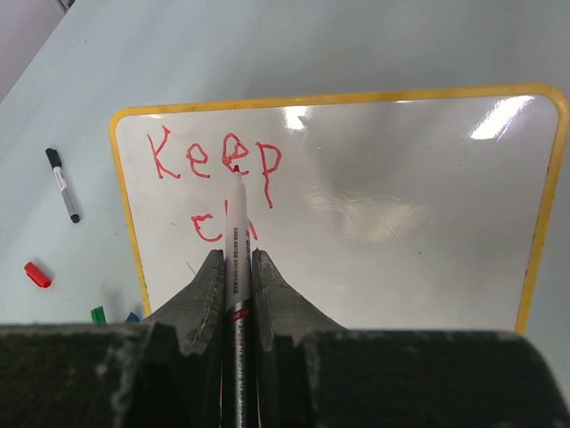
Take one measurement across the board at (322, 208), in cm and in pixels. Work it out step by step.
Real size ≈ 29.9 cm
Edge pixels: (126, 208), (550, 208)
Size in pixels = 550 - 126 = 424 px
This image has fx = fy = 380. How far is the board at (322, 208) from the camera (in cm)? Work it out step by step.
Depth = focal length · real size / size in pixels = 380 · 29.9 / 424 = 26.8 cm
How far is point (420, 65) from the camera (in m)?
0.451
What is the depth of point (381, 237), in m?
0.263
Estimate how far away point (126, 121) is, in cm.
29.3
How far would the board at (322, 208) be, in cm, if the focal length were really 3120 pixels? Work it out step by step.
Depth = focal length · real size / size in pixels = 3120 · 29.9 / 424 = 220.0 cm
